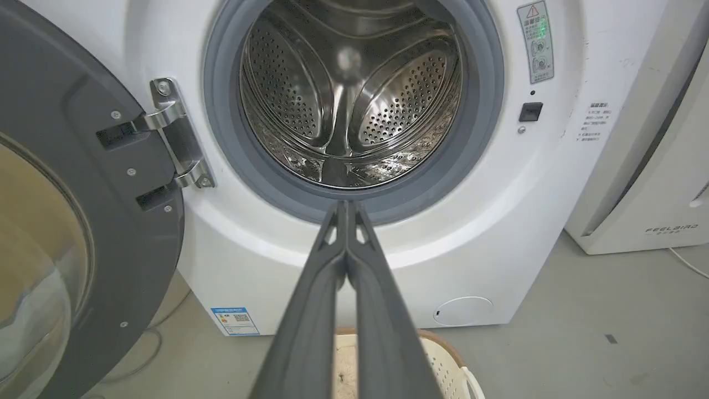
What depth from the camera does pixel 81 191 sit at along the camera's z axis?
0.24 m

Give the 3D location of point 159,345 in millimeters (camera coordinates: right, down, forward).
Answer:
(-436, 345, 597)

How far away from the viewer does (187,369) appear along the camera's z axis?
1.819 ft

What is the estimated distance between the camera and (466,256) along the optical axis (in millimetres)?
424

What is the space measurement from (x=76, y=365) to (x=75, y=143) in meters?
0.26

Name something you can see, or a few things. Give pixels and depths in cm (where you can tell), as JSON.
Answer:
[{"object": "steel drum", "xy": [349, 100]}, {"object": "door", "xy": [110, 221], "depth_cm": 27.0}]

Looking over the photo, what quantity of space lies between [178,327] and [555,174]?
2.646 ft

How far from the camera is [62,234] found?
8.76 inches

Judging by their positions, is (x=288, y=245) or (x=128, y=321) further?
(x=288, y=245)

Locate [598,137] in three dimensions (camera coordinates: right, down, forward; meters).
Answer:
(0.293, -0.067, 0.307)

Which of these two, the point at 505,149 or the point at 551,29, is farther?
the point at 505,149

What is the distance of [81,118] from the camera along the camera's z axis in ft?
0.74

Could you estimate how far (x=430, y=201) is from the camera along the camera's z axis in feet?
1.25

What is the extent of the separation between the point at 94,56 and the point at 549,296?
901 mm

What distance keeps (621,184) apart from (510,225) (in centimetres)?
44.9

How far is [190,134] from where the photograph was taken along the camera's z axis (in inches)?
12.57

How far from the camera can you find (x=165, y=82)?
0.931 ft

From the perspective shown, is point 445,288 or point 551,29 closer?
point 551,29
